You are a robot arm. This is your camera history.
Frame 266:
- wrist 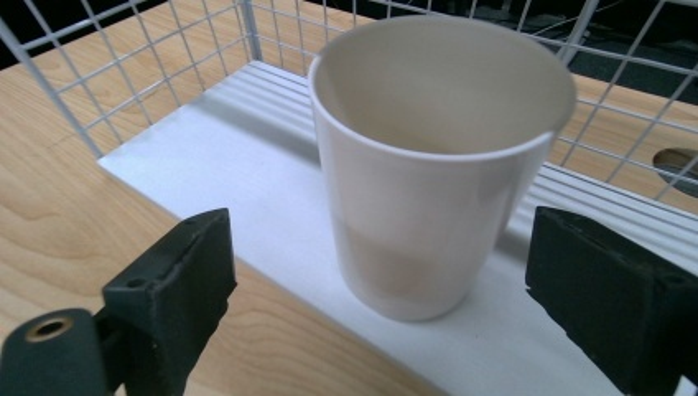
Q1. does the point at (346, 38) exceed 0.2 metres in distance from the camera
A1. no

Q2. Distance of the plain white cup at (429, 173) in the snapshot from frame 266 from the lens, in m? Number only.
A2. 0.081

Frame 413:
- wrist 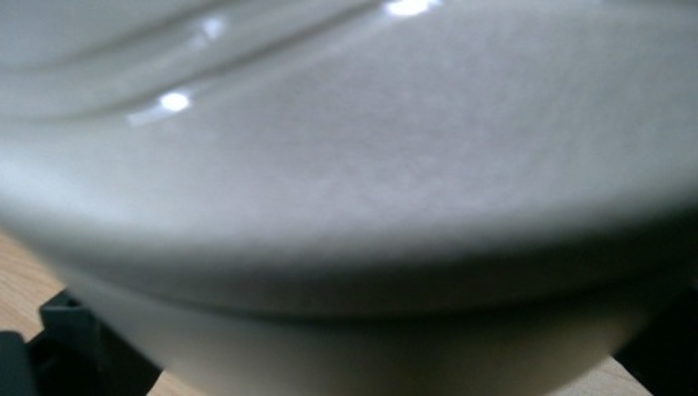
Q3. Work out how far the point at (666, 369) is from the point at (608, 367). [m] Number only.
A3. 0.100

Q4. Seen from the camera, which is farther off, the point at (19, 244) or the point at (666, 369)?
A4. point at (19, 244)

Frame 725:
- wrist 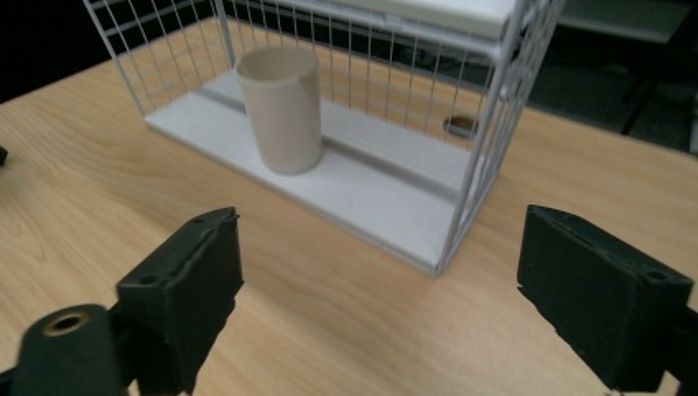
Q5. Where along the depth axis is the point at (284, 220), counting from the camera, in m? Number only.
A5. 0.344

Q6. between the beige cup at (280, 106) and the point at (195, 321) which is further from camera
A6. beige cup at (280, 106)

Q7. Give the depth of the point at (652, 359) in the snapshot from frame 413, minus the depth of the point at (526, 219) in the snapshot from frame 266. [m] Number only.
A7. -0.131

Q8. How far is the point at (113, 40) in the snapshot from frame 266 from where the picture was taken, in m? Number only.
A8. 0.381

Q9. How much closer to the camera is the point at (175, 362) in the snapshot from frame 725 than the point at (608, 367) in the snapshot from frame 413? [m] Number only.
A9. 0.076

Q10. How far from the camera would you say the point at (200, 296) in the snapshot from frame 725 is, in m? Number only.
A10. 0.073

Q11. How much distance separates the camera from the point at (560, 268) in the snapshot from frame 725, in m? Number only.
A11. 0.081

